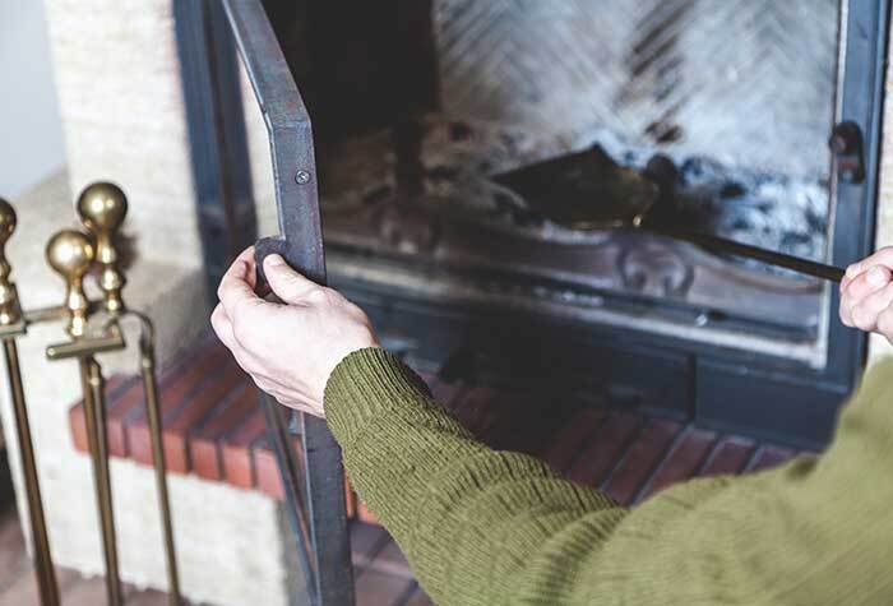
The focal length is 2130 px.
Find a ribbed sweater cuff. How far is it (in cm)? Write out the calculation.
Position in the image: (369, 391)
Edges: (325, 415), (410, 369)
Span in pixels = sqrt((410 - 325)^2 + (415 - 369)^2) = 97 px
Physical span ≈ 7.9 cm
Depth = focal length * physical span / span in pixels = 2130 * 7.9 / 97 = 173.5 cm
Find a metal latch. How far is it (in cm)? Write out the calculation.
Position in the image: (848, 152)
Edges: (843, 123), (854, 183)
Span in pixels = sqrt((854 - 843)^2 + (183 - 123)^2) = 61 px
Physical span ≈ 6.6 cm
Depth = focal length * physical span / span in pixels = 2130 * 6.6 / 61 = 230.5 cm
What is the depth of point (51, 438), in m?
2.773
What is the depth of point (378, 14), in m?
2.868
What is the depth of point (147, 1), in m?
2.640
